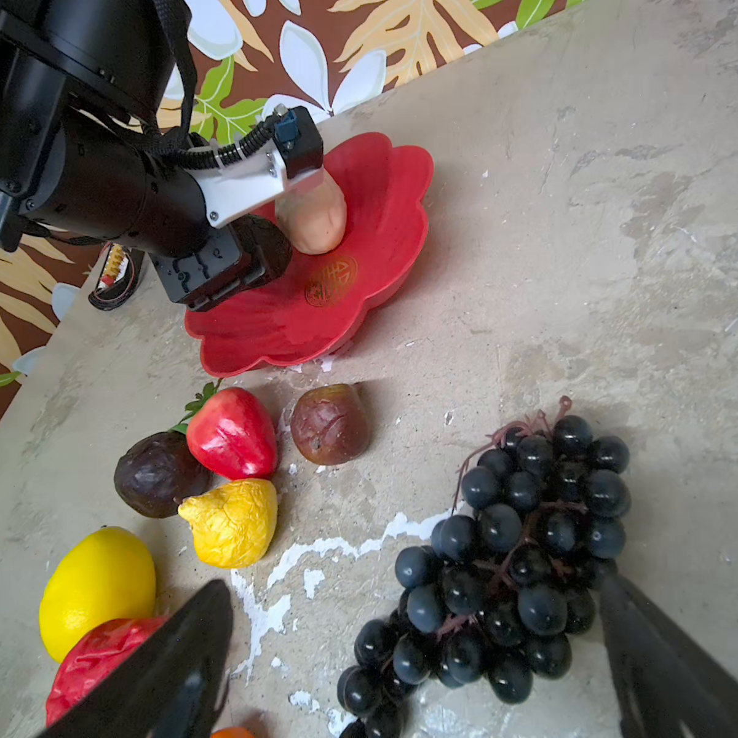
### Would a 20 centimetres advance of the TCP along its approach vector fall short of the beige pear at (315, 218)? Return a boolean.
true

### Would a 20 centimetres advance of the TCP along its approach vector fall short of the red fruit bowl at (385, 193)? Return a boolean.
true

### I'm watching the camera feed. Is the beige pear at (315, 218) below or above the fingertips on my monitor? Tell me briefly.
In the picture, the beige pear at (315, 218) is above the fingertips.

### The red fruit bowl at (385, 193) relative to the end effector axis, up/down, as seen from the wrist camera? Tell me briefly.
I'd say 5 centimetres up.

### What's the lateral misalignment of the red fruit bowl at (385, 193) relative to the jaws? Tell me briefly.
I'd say 2 centimetres to the left.

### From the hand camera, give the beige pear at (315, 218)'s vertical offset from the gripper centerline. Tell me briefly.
Looks like 3 centimetres up.

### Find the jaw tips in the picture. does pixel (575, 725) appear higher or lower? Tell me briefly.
In the picture, pixel (575, 725) appears lower than the jaw tips.

